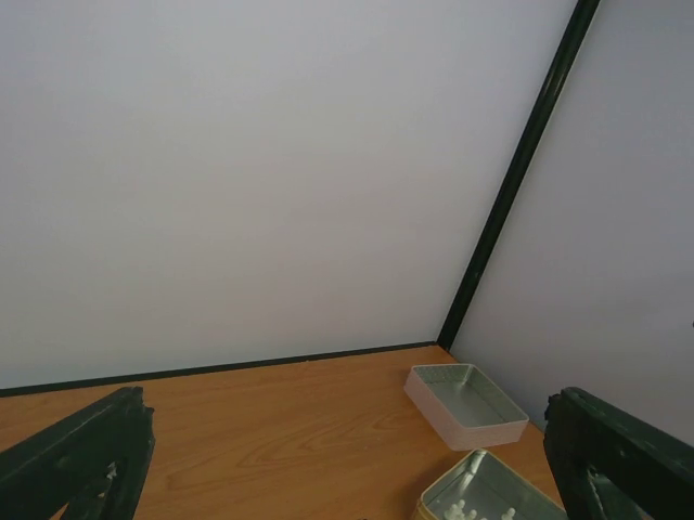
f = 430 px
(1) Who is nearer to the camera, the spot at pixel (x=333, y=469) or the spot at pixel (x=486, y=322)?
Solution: spot at pixel (x=333, y=469)
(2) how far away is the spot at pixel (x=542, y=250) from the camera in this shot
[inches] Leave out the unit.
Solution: 36.3
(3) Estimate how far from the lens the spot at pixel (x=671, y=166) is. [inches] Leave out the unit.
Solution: 28.6
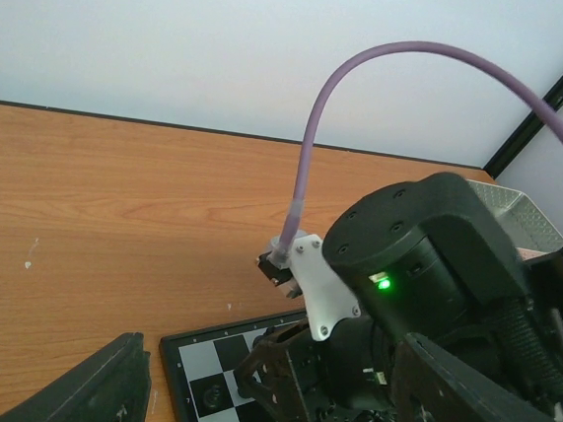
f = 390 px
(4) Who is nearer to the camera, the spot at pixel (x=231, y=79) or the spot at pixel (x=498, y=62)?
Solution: spot at pixel (x=231, y=79)
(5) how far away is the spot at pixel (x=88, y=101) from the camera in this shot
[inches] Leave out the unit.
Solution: 23.7
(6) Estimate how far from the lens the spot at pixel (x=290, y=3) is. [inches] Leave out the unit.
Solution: 22.7
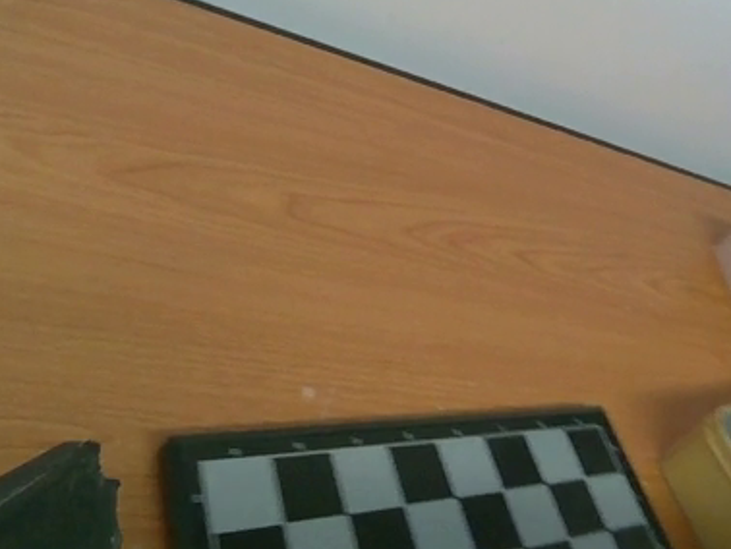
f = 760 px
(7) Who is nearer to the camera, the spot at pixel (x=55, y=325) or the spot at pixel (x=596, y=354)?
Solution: spot at pixel (x=55, y=325)
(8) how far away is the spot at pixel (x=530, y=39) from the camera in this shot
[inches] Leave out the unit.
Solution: 27.8
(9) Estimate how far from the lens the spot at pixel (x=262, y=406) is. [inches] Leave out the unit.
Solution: 15.8
